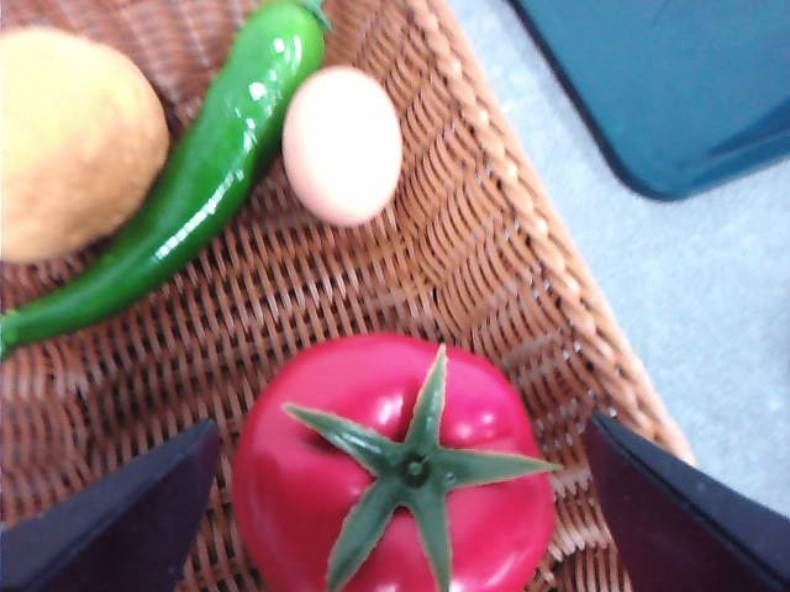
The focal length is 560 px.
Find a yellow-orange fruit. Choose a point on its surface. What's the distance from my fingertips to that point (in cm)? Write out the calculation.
Where the fingertips would meet: at (408, 431), depth ≈ 12.3 cm
Yellow-orange fruit: at (73, 142), depth ≈ 16.5 cm
Forward = object depth − fingertip depth = 16.5 − 12.3 = 4.2 cm
Right of the fingertips ≈ -9.8 cm
Down from the fingertips ≈ -7.5 cm
Total distance = √(forward² + right² + down²) = √(4.2² + (-9.8)² + (-7.5)²) = 13.0 cm
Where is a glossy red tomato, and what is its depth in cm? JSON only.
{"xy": [395, 474], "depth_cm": 12.6}
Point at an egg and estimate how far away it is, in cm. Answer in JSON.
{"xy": [342, 144], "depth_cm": 19.6}
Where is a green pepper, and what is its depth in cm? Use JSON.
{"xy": [198, 185], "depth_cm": 20.2}
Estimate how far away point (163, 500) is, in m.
0.100
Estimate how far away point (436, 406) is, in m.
0.129
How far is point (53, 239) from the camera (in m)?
0.170
